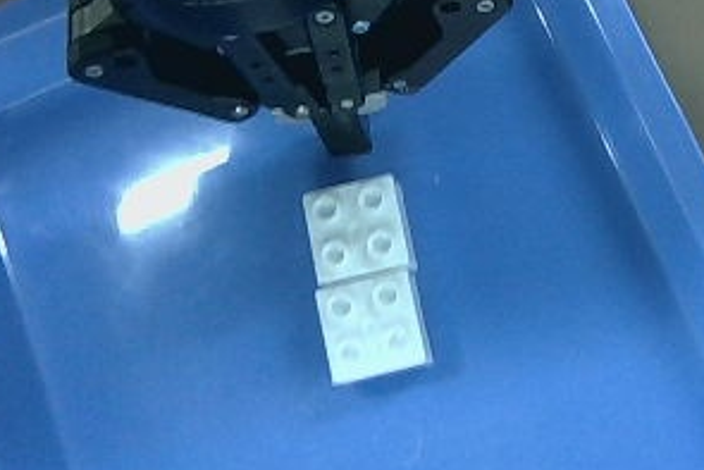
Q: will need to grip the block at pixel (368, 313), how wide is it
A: 3.3 cm.
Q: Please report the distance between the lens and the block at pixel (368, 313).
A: 37.3 cm.
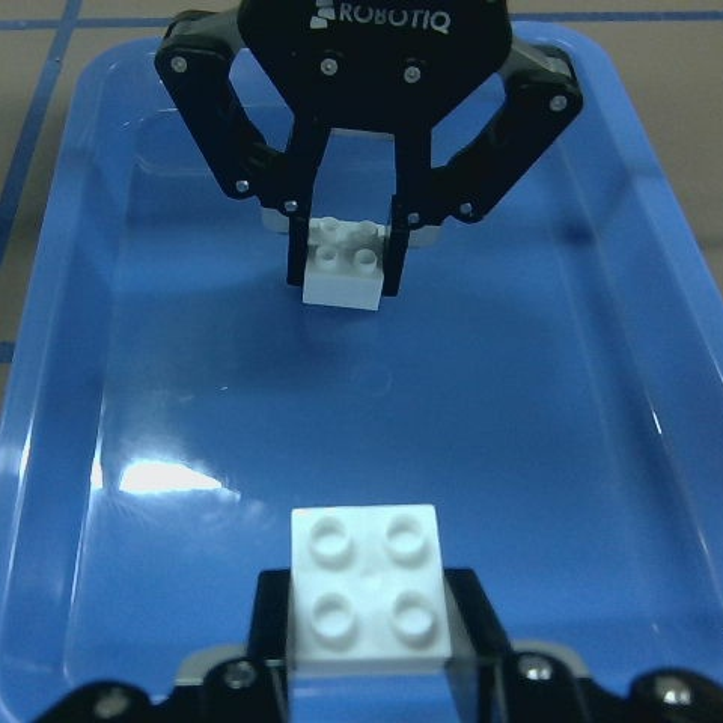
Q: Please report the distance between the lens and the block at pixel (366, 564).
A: 14.5 cm.
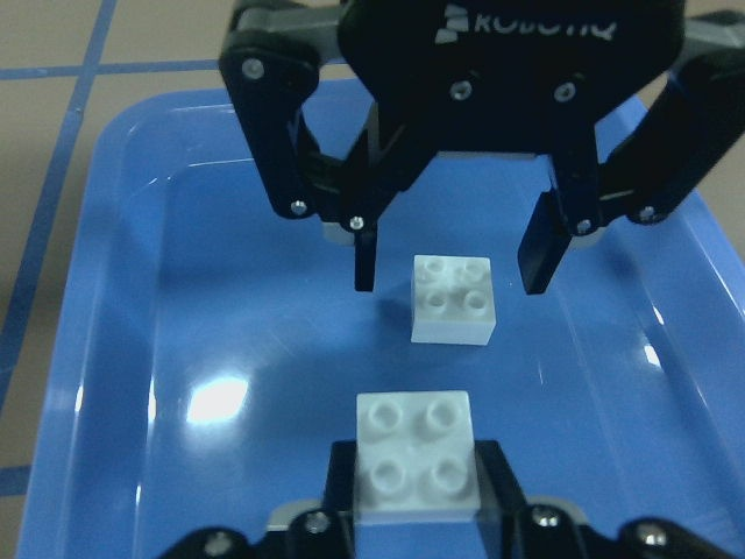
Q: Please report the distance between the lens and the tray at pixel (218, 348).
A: 22.7 cm.
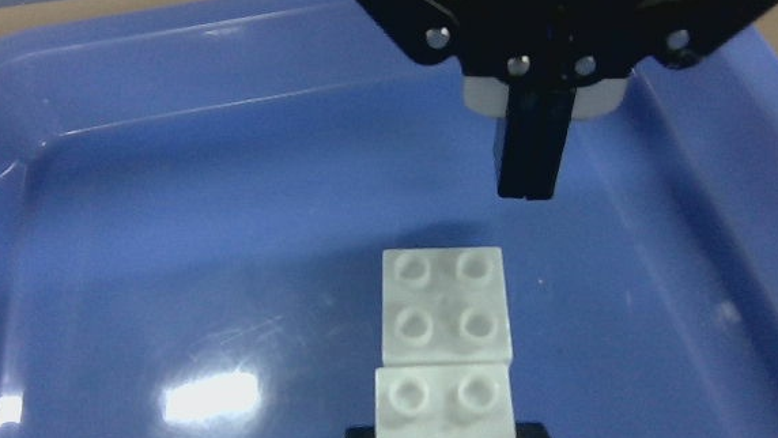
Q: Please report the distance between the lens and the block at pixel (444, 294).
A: 16.1 cm.
